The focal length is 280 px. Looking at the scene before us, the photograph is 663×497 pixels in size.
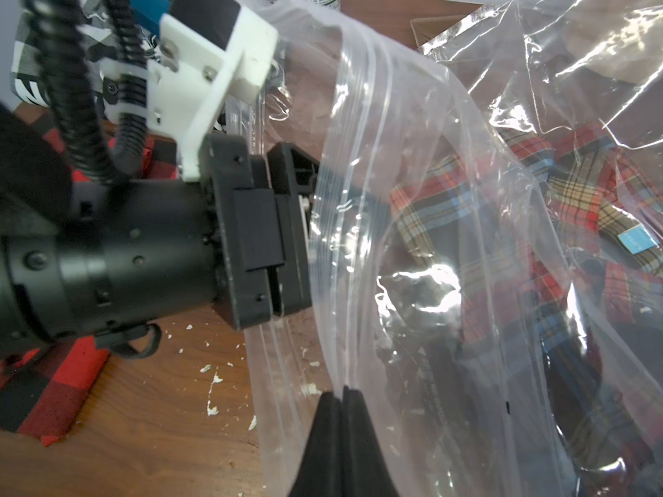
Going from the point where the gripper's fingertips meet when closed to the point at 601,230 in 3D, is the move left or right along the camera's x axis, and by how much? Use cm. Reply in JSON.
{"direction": "right", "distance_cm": 26.0}

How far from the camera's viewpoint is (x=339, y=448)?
0.228ft

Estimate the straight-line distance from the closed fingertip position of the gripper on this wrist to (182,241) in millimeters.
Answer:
88

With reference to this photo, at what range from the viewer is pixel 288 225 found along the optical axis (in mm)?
131

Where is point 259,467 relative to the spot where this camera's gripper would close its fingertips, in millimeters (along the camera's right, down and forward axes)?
(-61, 125, 142)

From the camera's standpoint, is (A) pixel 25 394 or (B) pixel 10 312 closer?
(B) pixel 10 312

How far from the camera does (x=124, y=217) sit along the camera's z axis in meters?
0.112

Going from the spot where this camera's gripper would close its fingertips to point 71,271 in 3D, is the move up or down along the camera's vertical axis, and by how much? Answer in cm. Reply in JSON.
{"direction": "up", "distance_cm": 4.3}

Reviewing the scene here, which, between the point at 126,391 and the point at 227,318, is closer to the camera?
the point at 227,318

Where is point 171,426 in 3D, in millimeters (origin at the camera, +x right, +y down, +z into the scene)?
(-145, 150, 246)

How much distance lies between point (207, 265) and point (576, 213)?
1.110 feet

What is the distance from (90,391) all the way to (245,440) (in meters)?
0.158

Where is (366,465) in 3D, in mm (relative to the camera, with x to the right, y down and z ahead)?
(8, 45, 63)

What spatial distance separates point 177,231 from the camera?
4.73 inches

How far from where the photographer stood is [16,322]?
98 millimetres

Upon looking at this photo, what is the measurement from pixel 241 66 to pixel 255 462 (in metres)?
0.275

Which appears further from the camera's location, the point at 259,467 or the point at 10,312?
the point at 259,467

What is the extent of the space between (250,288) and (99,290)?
0.058m

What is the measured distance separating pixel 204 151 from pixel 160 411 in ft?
0.803

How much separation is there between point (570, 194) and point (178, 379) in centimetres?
42.5

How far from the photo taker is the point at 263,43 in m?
0.126

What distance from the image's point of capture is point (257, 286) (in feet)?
0.396

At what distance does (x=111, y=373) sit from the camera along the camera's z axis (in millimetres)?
265

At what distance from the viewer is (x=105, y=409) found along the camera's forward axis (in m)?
0.251

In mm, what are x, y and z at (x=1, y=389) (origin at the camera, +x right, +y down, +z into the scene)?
(-312, 124, 254)
